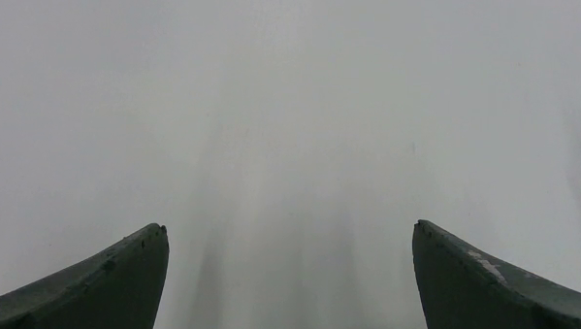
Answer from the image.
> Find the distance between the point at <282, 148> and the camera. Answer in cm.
About 23.1 centimetres
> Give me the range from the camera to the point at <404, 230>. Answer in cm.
About 20.7 centimetres
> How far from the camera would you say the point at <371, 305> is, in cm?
About 18.9 centimetres
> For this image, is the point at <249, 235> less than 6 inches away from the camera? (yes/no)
No
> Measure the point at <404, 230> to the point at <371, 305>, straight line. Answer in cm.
About 4.1 centimetres
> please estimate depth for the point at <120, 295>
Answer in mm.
About 107 millimetres
